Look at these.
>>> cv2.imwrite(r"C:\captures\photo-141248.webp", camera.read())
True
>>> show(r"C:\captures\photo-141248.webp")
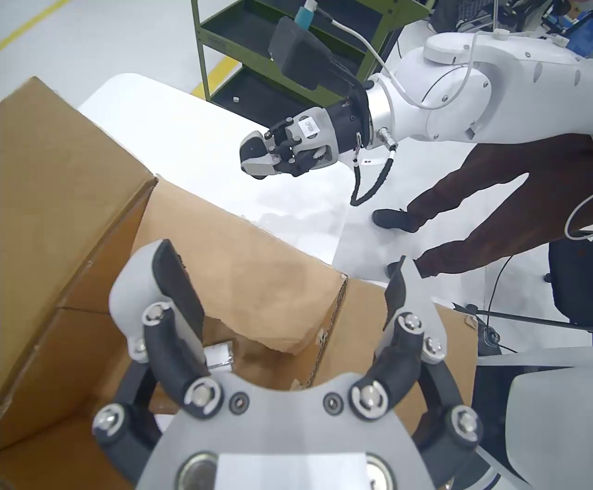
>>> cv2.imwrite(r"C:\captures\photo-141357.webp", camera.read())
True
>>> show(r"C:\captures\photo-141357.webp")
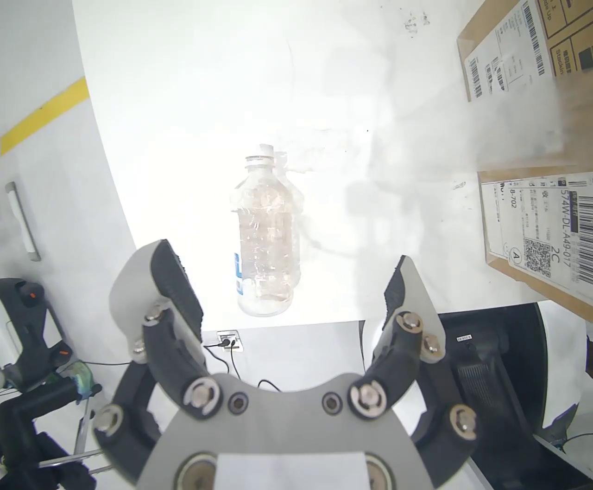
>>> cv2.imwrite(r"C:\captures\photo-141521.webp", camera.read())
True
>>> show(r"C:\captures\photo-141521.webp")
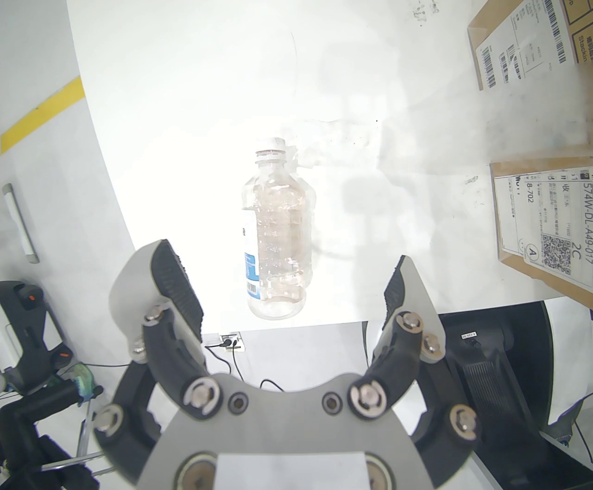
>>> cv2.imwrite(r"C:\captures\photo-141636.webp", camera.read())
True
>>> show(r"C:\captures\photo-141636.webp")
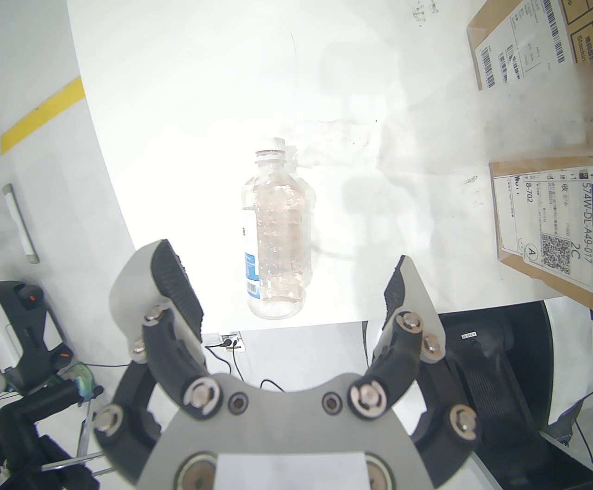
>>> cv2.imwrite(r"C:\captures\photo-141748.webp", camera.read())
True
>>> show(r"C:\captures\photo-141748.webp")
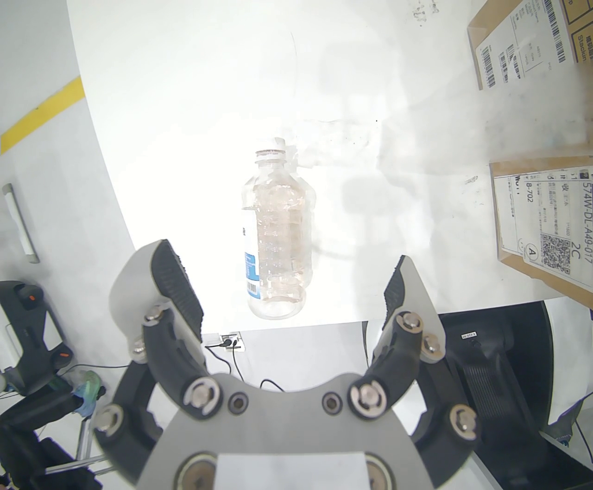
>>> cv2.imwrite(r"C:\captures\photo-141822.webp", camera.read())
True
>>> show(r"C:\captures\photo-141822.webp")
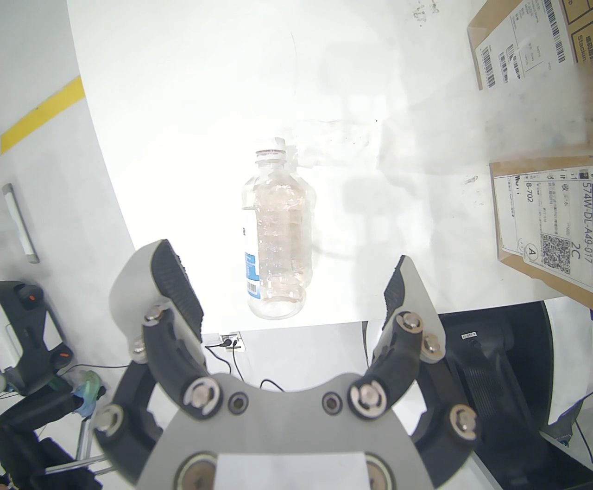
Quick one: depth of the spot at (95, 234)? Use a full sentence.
From where the picture was taken, the spot at (95, 234) is about 1.075 m away.
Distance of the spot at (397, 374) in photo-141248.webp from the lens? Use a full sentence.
Looking through the camera, the spot at (397, 374) in photo-141248.webp is about 0.065 m away.
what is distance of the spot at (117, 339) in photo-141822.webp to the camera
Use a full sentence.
From where the picture was taken, the spot at (117, 339) in photo-141822.webp is about 1.236 m away.
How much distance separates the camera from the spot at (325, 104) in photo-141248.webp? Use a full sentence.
Relative to the camera, the spot at (325, 104) in photo-141248.webp sits at a depth of 0.816 m.
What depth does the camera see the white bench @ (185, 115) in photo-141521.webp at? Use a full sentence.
Measured from the camera, the white bench @ (185, 115) in photo-141521.webp is 0.257 m away.
